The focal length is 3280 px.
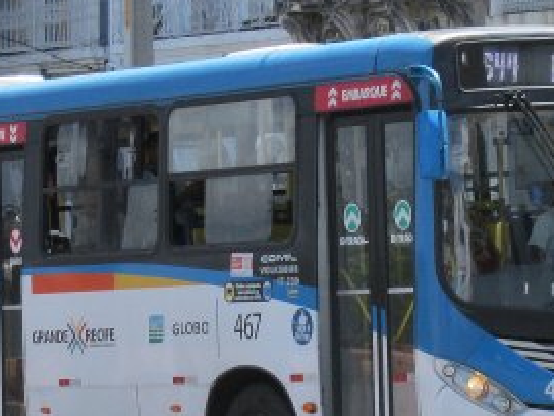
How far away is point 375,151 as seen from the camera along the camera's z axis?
64.2 feet

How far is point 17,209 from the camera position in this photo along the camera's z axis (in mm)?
22393

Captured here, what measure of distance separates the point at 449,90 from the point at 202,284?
2.39 meters

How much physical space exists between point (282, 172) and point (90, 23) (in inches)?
950

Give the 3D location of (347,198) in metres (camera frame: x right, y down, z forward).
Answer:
(0.42, -0.06, 19.73)

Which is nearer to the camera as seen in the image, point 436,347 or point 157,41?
point 436,347

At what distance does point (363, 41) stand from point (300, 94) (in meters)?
0.55

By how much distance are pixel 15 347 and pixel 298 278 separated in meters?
3.21

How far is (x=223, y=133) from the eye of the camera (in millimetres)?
20639

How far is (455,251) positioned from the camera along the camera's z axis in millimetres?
19090

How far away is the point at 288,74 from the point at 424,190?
150 cm

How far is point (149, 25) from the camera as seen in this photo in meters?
32.6

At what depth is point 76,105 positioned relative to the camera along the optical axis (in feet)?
71.8

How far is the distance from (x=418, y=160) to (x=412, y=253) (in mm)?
563

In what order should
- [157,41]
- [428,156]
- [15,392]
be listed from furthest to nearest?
[157,41] > [15,392] > [428,156]

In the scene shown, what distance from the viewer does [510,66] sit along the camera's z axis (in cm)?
1947

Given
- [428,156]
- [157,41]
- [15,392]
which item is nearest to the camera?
[428,156]

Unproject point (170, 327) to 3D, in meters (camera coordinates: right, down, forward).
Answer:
(-0.69, 0.77, 21.05)

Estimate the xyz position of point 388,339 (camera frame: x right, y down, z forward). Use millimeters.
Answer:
(657, 778, 19440)

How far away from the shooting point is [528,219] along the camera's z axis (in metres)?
19.2

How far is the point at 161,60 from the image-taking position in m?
42.2

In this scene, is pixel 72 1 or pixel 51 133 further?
pixel 72 1

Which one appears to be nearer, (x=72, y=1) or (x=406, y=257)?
(x=406, y=257)
